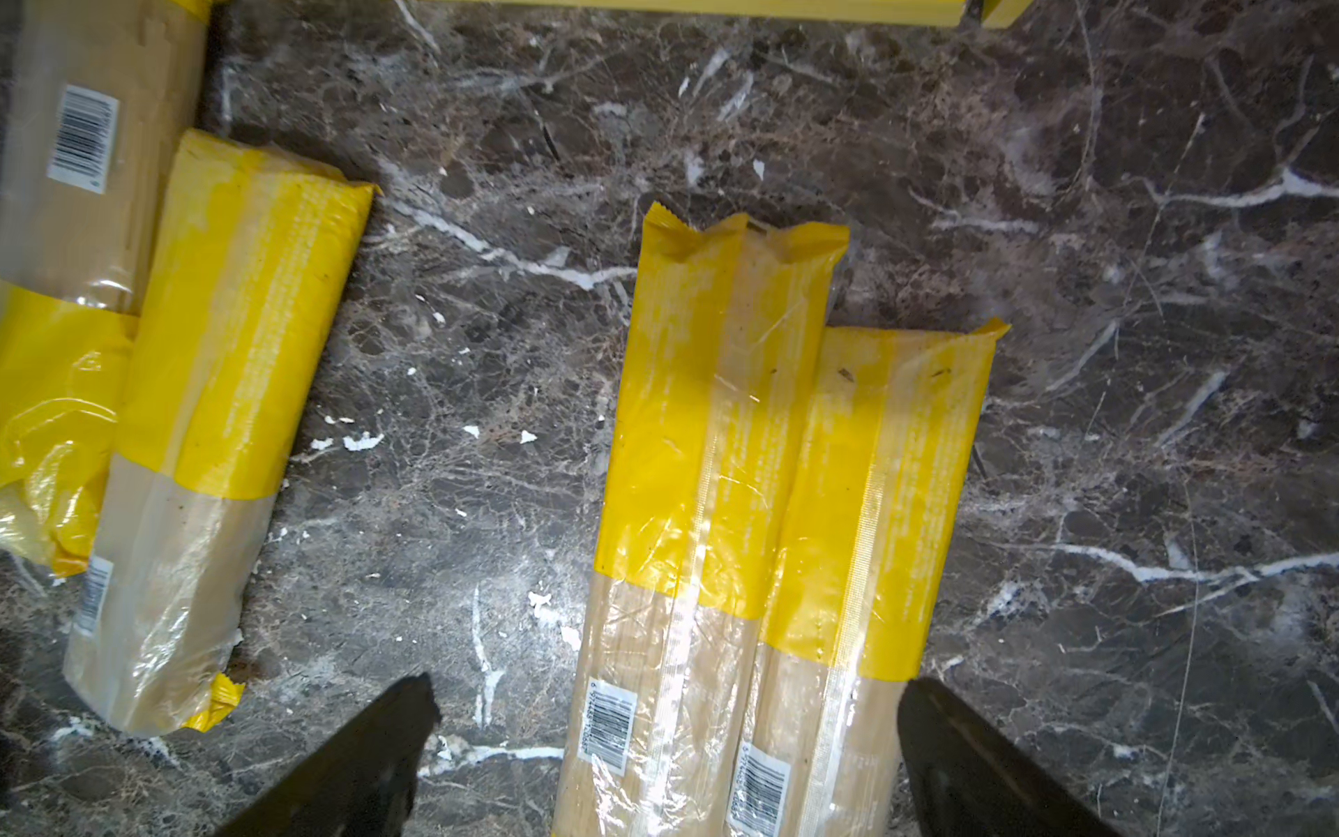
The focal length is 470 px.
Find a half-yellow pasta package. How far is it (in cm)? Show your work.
Location: (262, 213)
Endpoints: (124, 730), (281, 152)
Size in the image = sqrt((281 - 124)**2 + (730 - 152)**2) = 599 px
Actual size ~ 25.8 cm
Distance = focal length * actual size / size in the image = 470 * 25.8 / 599 = 20.2 cm
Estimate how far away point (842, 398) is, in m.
0.204
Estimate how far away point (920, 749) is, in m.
0.086
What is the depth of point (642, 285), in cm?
21.1
